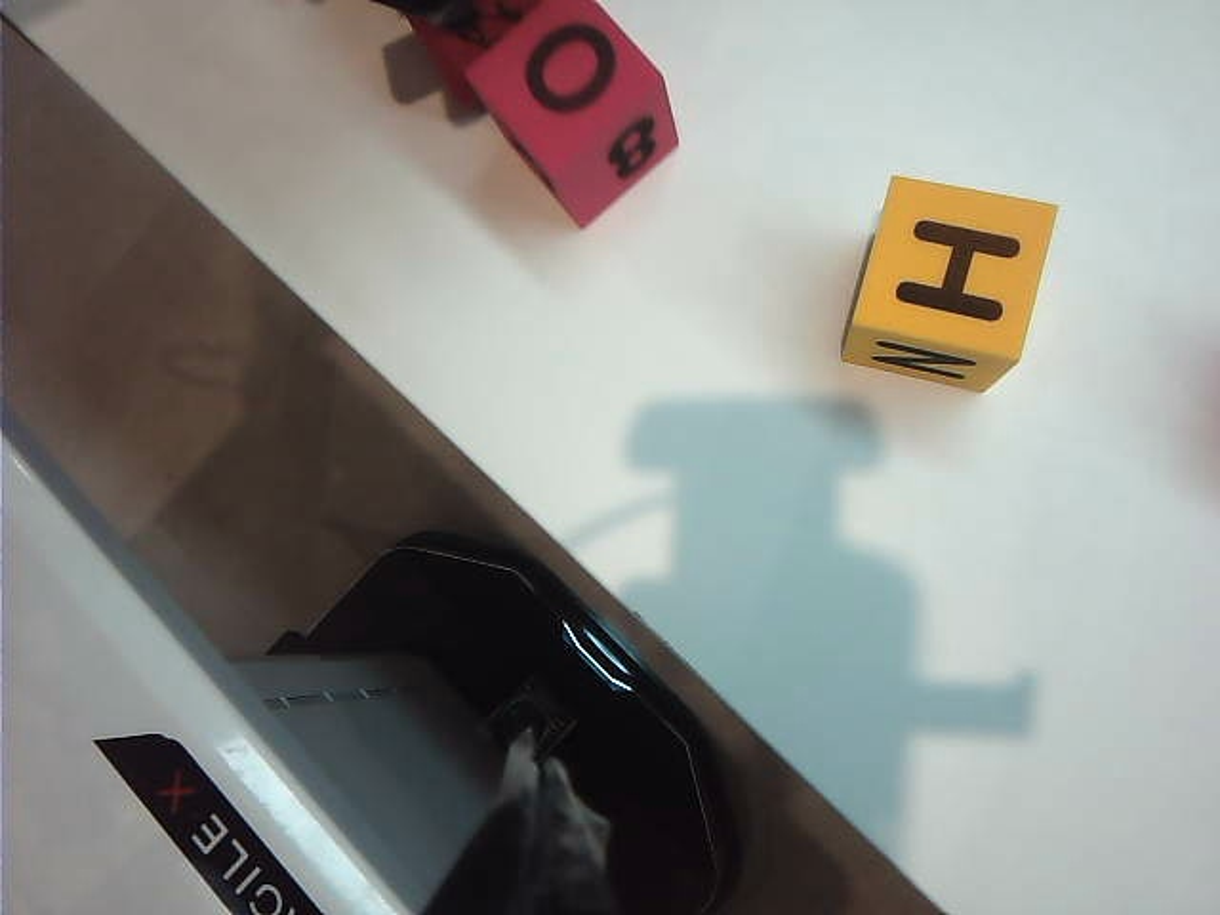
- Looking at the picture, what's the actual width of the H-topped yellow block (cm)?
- 4.9 centimeters.
